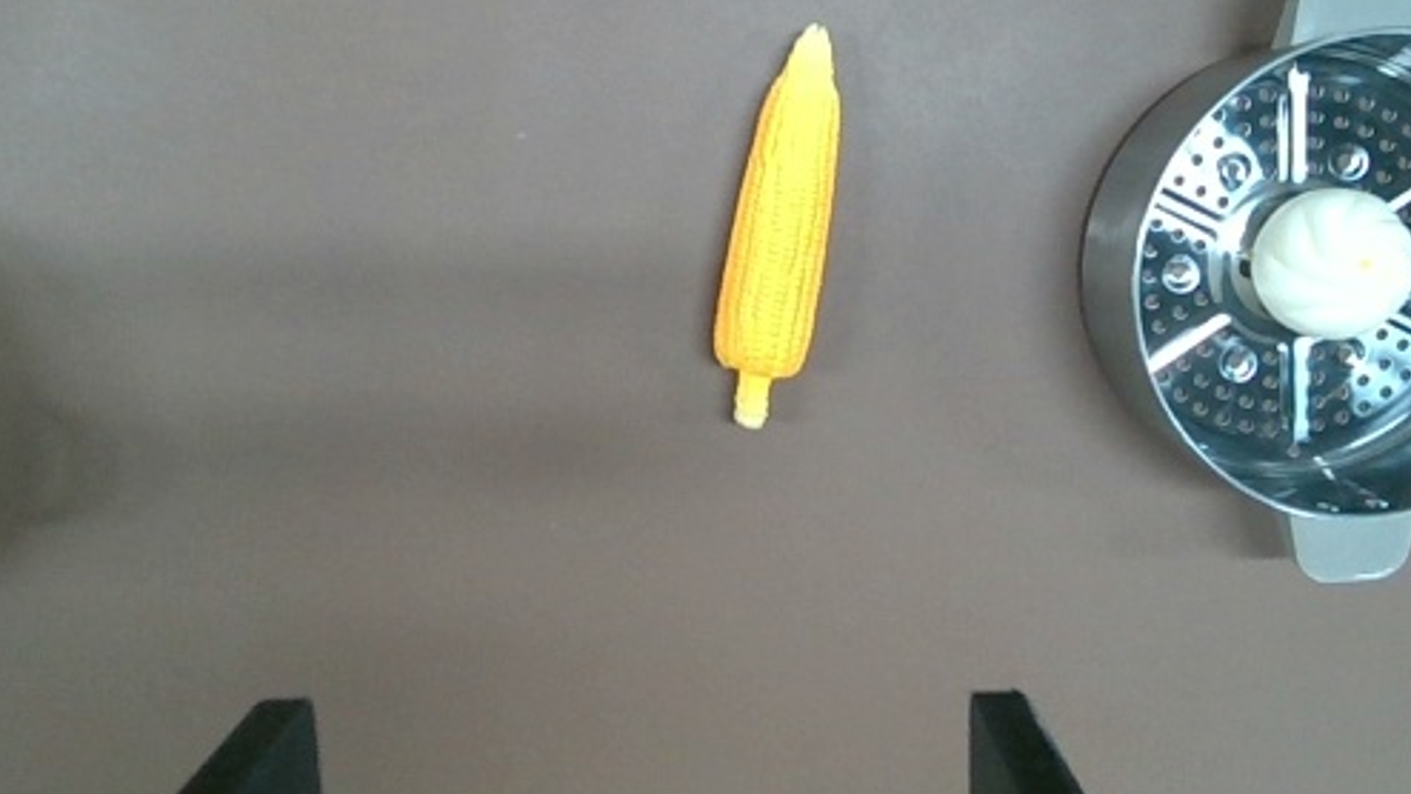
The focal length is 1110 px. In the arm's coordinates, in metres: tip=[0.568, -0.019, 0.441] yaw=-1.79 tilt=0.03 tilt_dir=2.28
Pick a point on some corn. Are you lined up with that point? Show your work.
Corn: pixel (775, 249)
Going straight down, the gripper lands at: (707, 306)
Gap right in the image ≈ 0.035 m
Gap up in the image ≈ 0.035 m
Image right, in the arm's axes = (cos(yaw), sin(yaw)) = (cos(-1.79), sin(-1.79)) = (-0.217, -0.976)
Image up, in the arm's axes = (-sin(yaw), cos(yaw)) = (0.976, -0.217)
Move = gap right × image right + gap up × image up = 0.035 × (-0.217, -0.976) + 0.035 × (0.976, -0.217) = (0.027, -0.042) m
New position = tip + move = (0.568, -0.019) + (0.027, -0.042) = (0.595, -0.061) m
Length of the move = √(0.027² + (-0.042)²) = 0.050 m
Lined up (within 0.02 m)? 0.050 ≥ 0.02, so no
